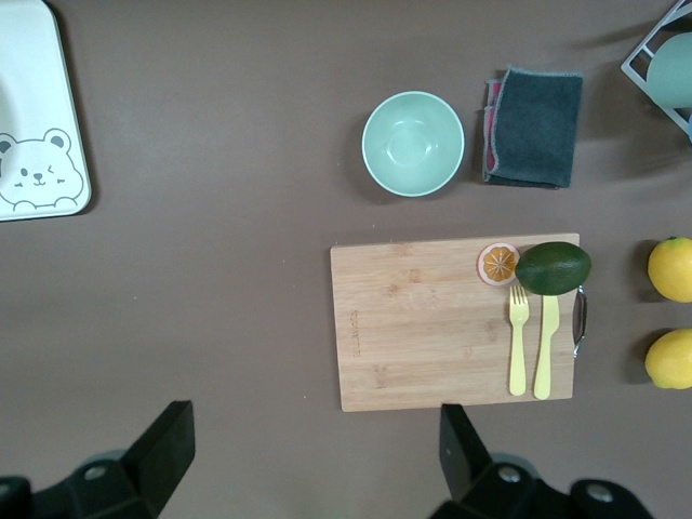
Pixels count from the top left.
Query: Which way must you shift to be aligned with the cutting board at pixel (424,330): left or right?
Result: right
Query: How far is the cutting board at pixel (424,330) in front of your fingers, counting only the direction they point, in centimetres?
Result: 40.2
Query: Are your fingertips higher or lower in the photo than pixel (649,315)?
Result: lower
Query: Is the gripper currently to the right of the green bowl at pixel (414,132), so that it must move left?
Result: nope
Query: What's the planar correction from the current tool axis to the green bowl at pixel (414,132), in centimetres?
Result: 9.7 right / 17.8 up
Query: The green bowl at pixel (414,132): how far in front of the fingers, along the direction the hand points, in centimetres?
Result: 38.1
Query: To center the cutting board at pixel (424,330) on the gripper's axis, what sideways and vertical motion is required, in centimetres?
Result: 11.8 right / 8.2 down
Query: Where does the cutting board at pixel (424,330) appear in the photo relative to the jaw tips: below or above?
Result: above
